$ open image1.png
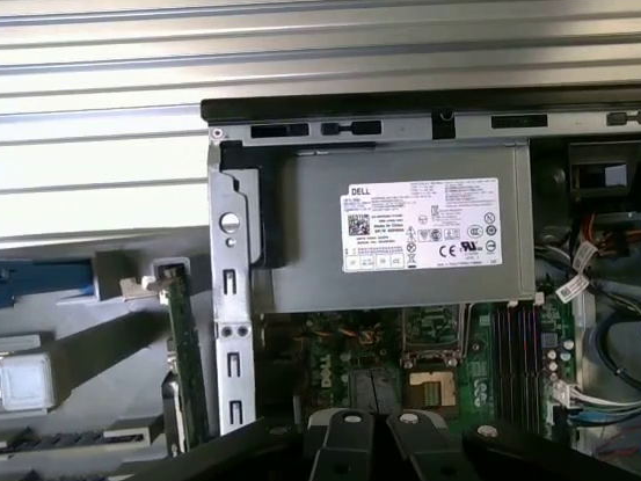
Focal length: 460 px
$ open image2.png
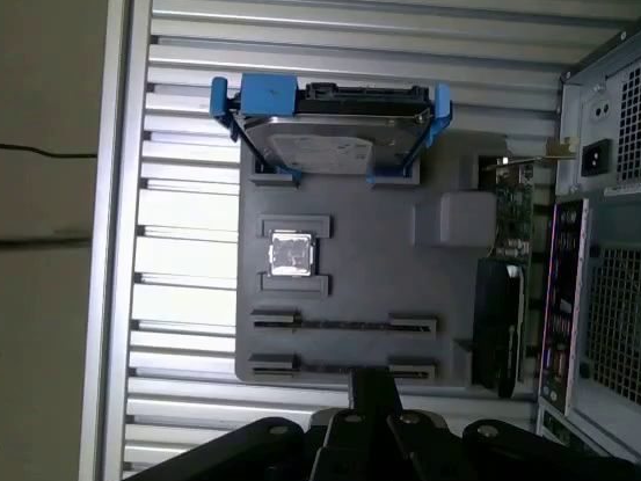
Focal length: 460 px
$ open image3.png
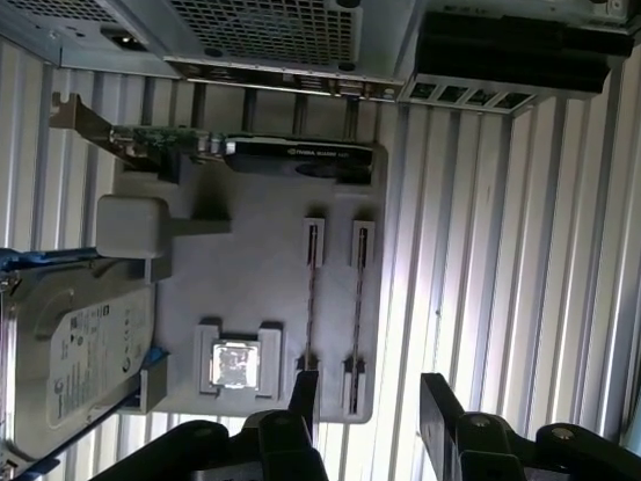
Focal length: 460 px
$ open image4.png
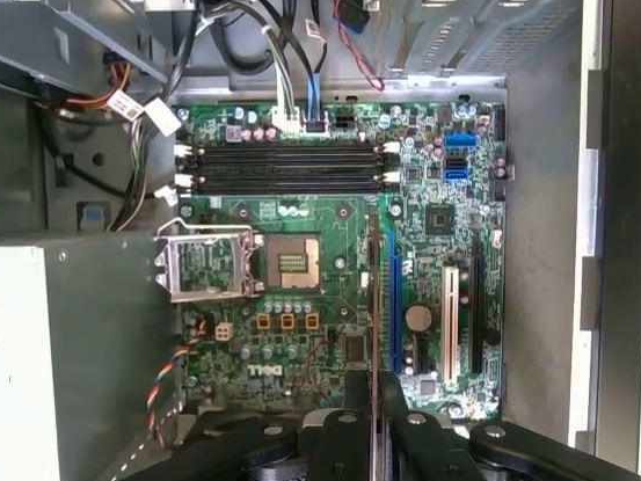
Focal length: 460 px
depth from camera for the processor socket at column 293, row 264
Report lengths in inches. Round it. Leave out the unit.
14
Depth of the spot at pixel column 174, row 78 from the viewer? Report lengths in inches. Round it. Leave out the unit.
12
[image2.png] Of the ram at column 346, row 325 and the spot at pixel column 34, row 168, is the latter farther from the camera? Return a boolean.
true
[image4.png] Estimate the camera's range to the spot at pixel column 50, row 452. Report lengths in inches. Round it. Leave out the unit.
9
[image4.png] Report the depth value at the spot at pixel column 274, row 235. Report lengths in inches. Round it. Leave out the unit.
14
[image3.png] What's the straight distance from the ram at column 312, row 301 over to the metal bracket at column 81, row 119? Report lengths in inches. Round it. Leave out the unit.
8
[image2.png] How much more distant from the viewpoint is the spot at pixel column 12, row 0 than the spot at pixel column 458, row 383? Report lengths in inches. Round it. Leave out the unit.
33
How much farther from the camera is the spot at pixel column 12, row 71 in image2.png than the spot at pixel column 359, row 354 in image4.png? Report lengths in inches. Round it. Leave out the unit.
34
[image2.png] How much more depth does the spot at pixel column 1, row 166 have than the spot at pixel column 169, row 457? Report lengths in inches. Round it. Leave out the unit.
33
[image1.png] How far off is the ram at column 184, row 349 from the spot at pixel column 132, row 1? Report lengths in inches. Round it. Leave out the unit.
11
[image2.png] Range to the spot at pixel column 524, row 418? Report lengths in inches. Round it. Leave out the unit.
15
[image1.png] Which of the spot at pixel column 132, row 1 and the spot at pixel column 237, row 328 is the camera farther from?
spot at pixel column 132, row 1
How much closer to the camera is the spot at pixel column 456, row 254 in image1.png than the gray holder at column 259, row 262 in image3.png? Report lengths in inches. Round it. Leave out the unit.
5
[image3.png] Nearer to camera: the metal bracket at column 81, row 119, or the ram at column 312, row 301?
metal bracket
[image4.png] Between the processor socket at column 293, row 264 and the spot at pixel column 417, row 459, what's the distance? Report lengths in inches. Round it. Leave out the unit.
10
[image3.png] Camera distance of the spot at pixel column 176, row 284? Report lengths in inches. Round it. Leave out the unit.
14
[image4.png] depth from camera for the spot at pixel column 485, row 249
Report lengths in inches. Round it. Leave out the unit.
13
